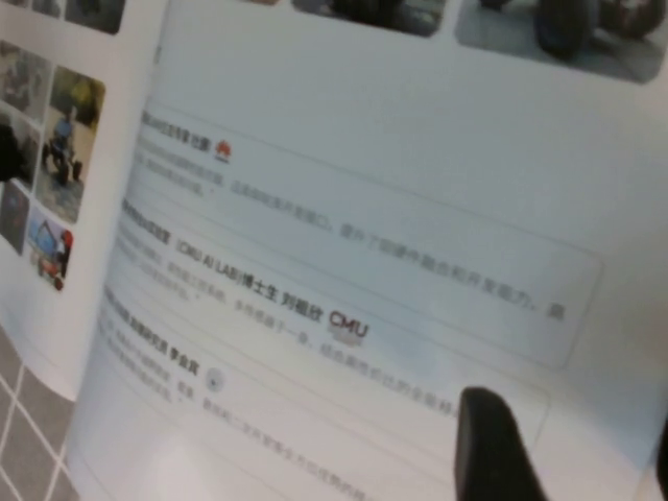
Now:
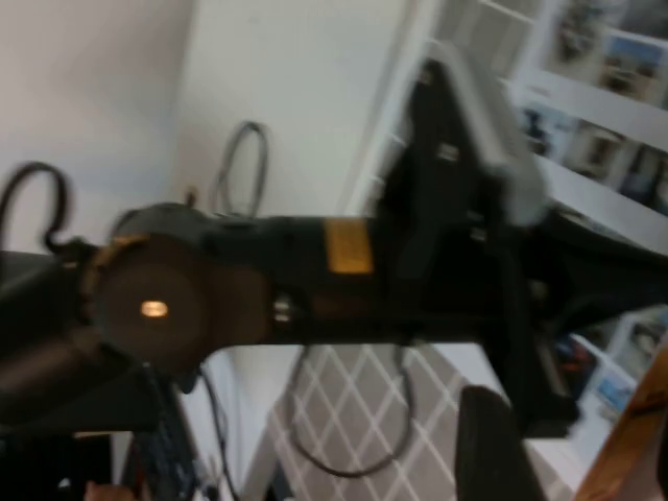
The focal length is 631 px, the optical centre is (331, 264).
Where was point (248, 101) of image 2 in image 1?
out of view
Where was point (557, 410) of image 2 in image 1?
moved
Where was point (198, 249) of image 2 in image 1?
moved
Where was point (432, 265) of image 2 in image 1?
out of view
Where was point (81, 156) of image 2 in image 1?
out of view
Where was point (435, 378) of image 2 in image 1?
out of view
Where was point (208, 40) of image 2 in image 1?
out of view
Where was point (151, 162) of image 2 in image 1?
out of view
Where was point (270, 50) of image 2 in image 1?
out of view
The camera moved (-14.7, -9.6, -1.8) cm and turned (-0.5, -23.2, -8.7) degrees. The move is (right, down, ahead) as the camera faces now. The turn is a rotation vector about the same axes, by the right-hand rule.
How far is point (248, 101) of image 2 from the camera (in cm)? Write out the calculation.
Same point in image 1: out of view, so can't triangulate
Depth ≈ 81.9 cm
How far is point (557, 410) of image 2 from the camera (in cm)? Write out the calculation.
Same point in image 1: it moved, so can't triangulate
Depth ≈ 24.2 cm
